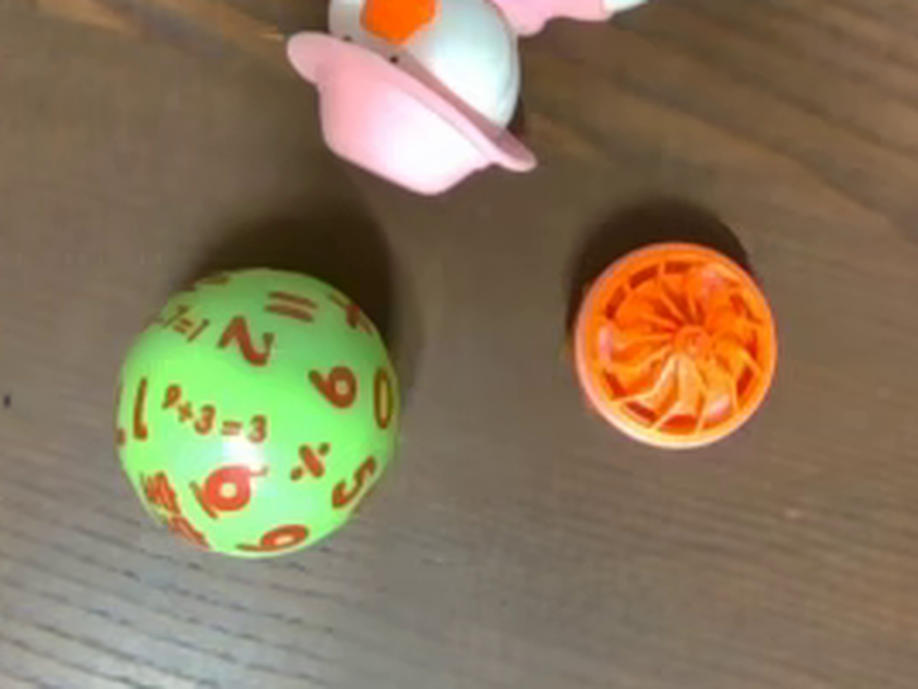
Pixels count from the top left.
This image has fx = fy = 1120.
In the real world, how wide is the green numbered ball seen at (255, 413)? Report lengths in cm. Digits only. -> 6.0
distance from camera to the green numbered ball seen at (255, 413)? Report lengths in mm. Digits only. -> 230
